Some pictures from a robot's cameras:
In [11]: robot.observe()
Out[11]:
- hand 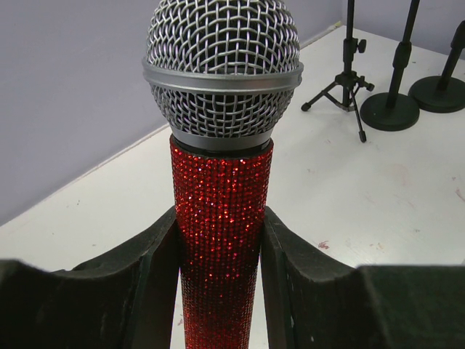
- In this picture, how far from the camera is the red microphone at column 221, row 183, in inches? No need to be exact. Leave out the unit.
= 4
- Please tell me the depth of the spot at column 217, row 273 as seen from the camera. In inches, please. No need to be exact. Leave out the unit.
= 5
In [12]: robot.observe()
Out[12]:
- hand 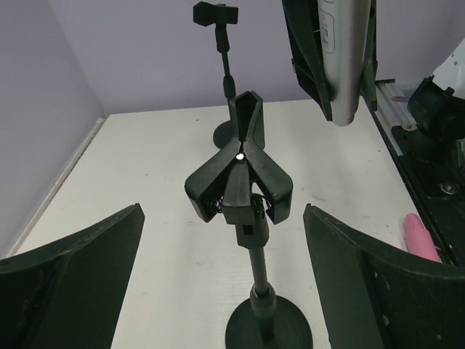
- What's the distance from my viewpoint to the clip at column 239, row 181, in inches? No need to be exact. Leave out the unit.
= 5
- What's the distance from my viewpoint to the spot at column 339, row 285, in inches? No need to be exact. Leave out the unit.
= 4
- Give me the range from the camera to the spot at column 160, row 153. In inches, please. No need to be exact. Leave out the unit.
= 26
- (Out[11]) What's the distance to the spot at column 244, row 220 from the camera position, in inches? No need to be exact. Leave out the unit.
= 4
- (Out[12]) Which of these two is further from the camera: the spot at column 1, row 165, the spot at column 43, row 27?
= spot at column 43, row 27
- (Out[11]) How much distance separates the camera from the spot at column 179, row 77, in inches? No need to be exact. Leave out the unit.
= 3
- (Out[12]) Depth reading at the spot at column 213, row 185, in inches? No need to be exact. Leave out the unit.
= 5
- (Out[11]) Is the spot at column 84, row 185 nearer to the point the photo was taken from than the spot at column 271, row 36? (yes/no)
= no
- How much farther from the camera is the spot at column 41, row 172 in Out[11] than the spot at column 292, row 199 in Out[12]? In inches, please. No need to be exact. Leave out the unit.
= 4
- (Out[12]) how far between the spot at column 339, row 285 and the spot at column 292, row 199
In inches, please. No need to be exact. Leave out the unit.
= 17
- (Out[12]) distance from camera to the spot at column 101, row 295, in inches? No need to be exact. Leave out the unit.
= 4
